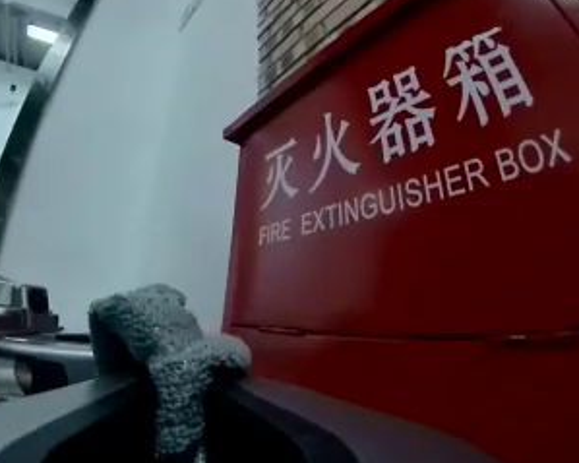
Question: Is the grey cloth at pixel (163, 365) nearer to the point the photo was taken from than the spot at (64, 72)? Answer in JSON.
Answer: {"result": true}

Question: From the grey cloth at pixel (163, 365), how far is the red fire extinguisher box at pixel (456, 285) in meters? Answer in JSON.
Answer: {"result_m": 0.148}

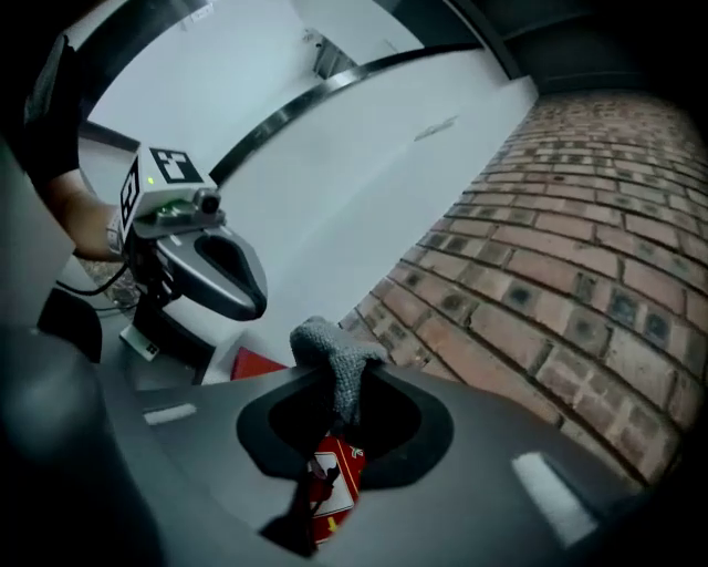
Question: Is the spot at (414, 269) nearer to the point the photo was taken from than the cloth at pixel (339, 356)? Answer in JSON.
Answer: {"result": false}

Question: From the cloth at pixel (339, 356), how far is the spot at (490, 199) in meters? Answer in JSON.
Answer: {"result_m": 0.492}

